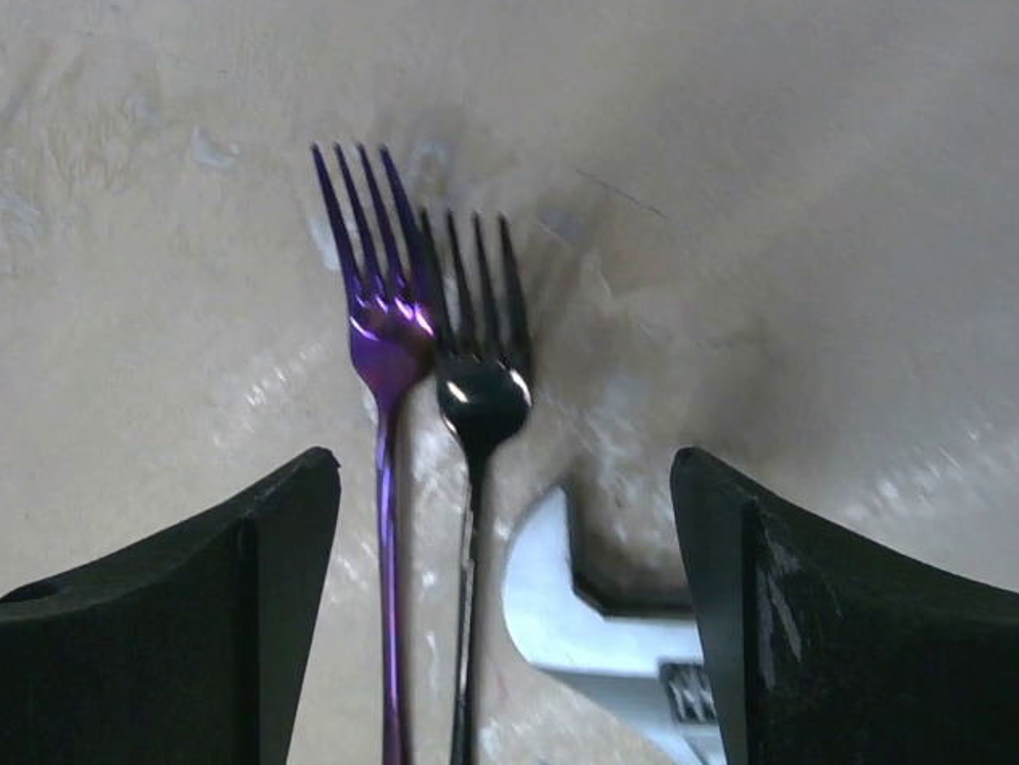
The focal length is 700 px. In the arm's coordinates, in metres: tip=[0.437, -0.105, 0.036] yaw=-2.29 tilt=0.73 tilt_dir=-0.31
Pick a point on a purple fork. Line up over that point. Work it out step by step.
Purple fork: at (382, 330)
Spot straight below the gripper: (534, 434)
Error right in the picture ≈ -0.037 m
Error up in the picture ≈ 0.024 m
Picture right, in the arm's axes = (cos(yaw), sin(yaw)) = (cos(-2.29), sin(-2.29)) = (-0.659, -0.752)
Picture up, in the arm's axes = (-sin(yaw), cos(yaw)) = (0.752, -0.659)
Move = error right × picture right + error up × picture up = -0.037 × (-0.659, -0.752) + 0.024 × (0.752, -0.659) = (0.042, 0.012) m
Target = tip + move = (0.437, -0.105) + (0.042, 0.012) = (0.479, -0.093) m
Length of the move = √(0.042² + 0.012²) = 0.044 m
Already lined up (within 0.02 m)? 0.044 ≥ 0.02, so no
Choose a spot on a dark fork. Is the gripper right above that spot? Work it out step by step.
Dark fork: at (480, 387)
Spot straight below the gripper: (534, 434)
Error right in the picture ≈ -0.012 m
Error up in the picture ≈ 0.011 m
Picture right, in the arm's axes = (cos(yaw), sin(yaw)) = (cos(-2.29), sin(-2.29)) = (-0.659, -0.752)
Picture up, in the arm's axes = (-sin(yaw), cos(yaw)) = (0.752, -0.659)
Move = error right × picture right + error up × picture up = -0.012 × (-0.659, -0.752) + 0.011 × (0.752, -0.659) = (0.016, 0.002) m
Target = tip + move = (0.437, -0.105) + (0.016, 0.002) = (0.453, -0.103) m
Length of the move = √(0.016² + 0.002²) = 0.016 m
Lined up (within 0.02 m)? 0.016 < 0.02, so yes
